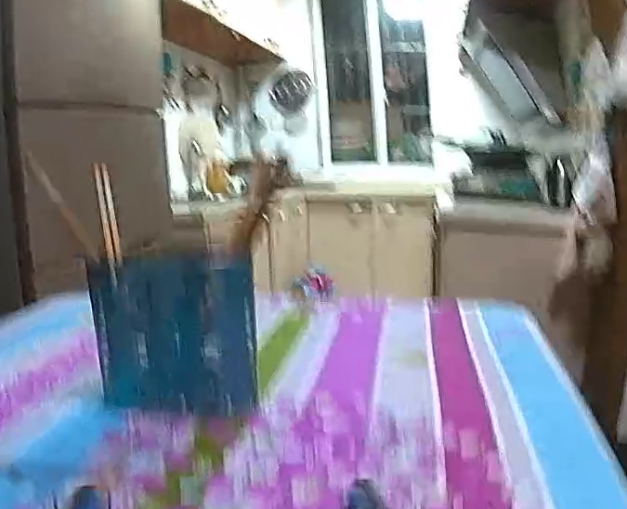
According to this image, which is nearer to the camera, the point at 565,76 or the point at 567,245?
the point at 567,245

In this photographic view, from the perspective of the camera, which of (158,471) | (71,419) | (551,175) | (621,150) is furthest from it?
(551,175)

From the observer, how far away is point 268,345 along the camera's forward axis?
64.6 centimetres

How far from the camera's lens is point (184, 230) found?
78.07 inches

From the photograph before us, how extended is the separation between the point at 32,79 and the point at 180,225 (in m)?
1.009

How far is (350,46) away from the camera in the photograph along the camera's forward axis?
3.706 meters

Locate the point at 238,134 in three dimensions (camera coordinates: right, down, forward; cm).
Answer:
(-47.8, -80.7, 372.4)

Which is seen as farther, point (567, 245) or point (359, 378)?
point (567, 245)

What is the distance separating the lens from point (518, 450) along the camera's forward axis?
399mm

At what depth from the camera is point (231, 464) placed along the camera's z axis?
0.384m

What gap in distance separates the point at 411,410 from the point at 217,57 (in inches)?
126.73

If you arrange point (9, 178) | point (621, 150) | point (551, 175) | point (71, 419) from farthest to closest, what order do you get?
point (551, 175) > point (621, 150) > point (9, 178) > point (71, 419)

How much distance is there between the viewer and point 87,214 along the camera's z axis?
1.198 m

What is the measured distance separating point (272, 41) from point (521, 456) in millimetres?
3277

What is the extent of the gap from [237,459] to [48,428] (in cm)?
17.7

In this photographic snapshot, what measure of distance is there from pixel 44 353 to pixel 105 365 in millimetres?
220

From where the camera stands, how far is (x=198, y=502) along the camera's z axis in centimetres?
33.6

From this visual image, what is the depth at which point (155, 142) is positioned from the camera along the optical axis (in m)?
1.471

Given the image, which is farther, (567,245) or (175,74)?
(175,74)

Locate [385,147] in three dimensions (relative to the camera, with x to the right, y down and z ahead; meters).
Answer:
(0.494, -0.726, 3.783)

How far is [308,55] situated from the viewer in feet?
12.062

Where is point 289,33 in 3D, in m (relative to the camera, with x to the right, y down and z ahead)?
(-0.118, -1.490, 3.641)

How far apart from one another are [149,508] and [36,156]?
92.0 centimetres
